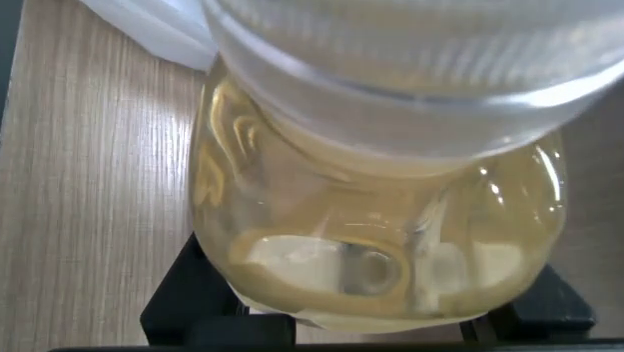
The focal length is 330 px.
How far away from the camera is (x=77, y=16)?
0.736 ft

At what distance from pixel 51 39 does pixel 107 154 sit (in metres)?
0.084

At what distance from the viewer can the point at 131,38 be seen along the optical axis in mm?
244

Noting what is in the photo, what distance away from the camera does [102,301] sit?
0.613 feet

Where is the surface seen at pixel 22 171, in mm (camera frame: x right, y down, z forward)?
(-163, -3, 181)

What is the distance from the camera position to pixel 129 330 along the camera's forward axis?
19.1 centimetres

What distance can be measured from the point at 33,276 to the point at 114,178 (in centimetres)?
6.7

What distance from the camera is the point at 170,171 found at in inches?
9.14

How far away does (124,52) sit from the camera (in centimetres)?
23.7

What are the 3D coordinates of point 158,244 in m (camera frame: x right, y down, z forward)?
(-0.101, 0.045, 0.213)

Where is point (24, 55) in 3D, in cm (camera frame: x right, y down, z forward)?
(-17.7, -7.4, 19.9)

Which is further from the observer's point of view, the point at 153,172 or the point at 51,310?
the point at 153,172

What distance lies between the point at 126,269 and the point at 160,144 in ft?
0.287

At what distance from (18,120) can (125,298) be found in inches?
4.76

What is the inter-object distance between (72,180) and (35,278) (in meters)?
0.056

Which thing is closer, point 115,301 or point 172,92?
point 115,301

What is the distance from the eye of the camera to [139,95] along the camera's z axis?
235 millimetres

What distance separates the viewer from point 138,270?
202 mm

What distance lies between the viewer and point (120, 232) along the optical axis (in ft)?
0.663

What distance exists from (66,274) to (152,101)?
0.126 metres

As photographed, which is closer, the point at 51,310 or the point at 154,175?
the point at 51,310
